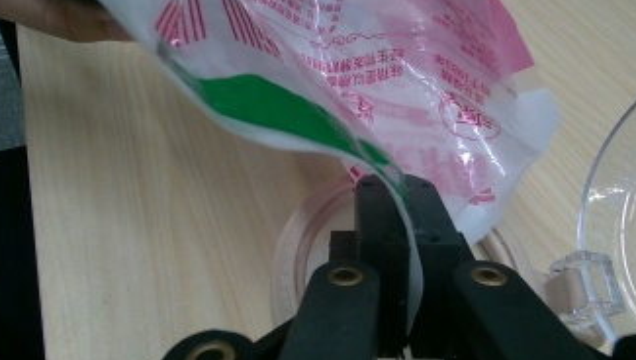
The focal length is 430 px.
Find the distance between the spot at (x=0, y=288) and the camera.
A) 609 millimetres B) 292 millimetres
B

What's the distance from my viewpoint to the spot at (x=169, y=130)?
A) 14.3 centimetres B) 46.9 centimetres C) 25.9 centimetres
C

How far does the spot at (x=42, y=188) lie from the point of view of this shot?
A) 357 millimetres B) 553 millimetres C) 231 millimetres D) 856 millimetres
C

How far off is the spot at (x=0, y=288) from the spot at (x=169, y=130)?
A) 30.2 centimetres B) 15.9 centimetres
B

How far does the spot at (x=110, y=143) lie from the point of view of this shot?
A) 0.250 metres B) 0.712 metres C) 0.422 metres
A

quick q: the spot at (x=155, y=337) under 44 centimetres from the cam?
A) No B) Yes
B

